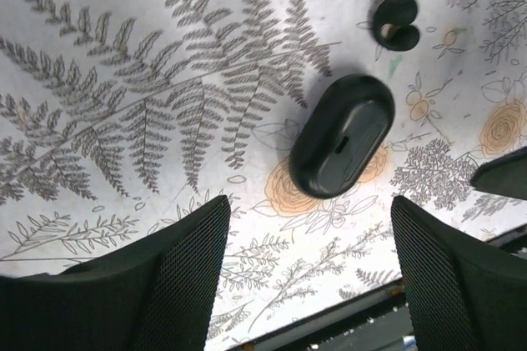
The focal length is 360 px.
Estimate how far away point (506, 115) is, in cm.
23.9
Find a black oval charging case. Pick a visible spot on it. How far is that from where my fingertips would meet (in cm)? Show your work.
Where the fingertips would meet: at (312, 199), depth ~ 14.9 cm
Black oval charging case: at (346, 127), depth ~ 16.2 cm
Ahead = object depth - fingertip depth = 16.2 - 14.9 = 1.3 cm
Right of the fingertips ~ 1.5 cm
Down from the fingertips ~ -3.1 cm
Distance = sqrt(ahead**2 + right**2 + down**2) = sqrt(1.3**2 + 1.5**2 + (-3.1)**2) = 3.7 cm
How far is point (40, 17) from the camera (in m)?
0.121
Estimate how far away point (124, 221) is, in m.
0.168
